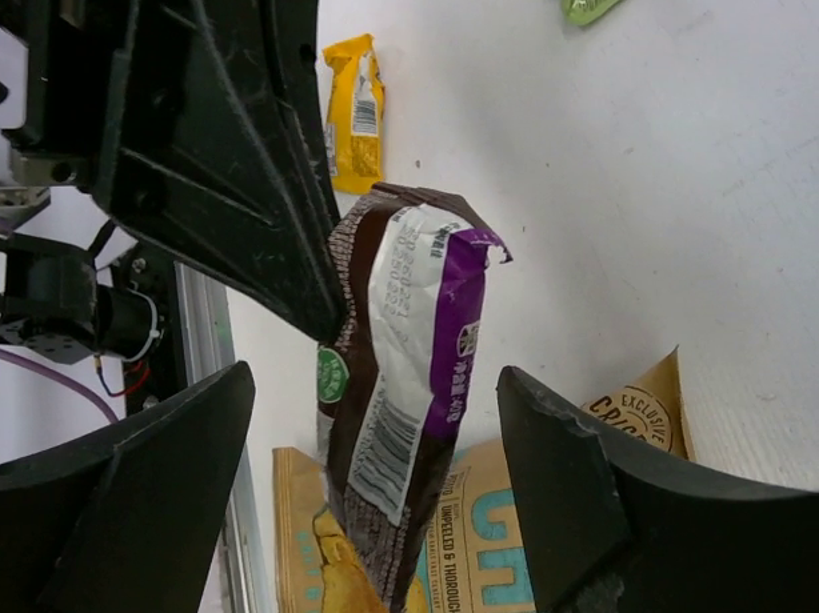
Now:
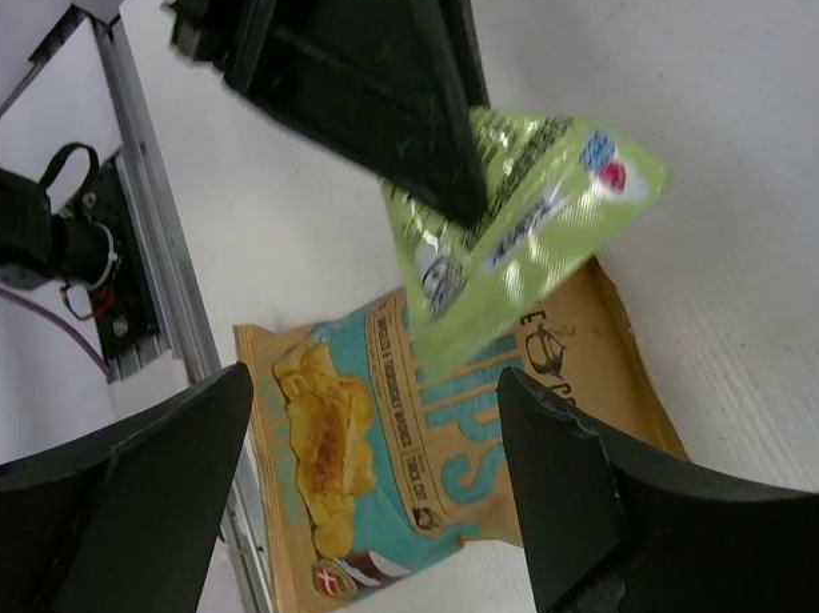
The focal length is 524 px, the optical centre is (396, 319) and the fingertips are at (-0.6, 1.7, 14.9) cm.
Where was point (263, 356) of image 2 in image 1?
[301, 494]
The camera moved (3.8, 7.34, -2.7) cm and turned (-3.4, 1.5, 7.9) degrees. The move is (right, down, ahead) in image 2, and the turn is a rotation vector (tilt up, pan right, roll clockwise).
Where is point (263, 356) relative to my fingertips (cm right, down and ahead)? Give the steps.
Match in image 1: (301, 494)
Lens distortion: small
Without the rotation = (301, 494) rotated by (3.4, -1.5, -7.9) degrees = (311, 473)
Parallax in y = 473 − 356 = 117 px
Pixels from centre = 473 − 319 = 154 px
Depth = (focal length × move down − pixels from centre × move ahead) ÷ parallax = (524 × 7.34 − 154 × (-2.7)) ÷ 117 = (3846.16 − (-415.8)) ÷ 117 = 4261.96 ÷ 117 = 36.4 cm
Right of the camera = (x − centre x) × depth ÷ focal length = (263 − 396) × 36.4 ÷ 524 = -9.2 cm
Down from the camera = (y − centre y) × depth ÷ focal length = (356 − 319) × 36.4 ÷ 524 = 2.6 cm
From the fingertips = (right, down, depth) − fingertips = (-9.2, 2.6, 36.4) − (-0.6, 1.7, 14.9) = (-8.6, 0.9, 21.5) cm
Is that point where the fingertips would close? no
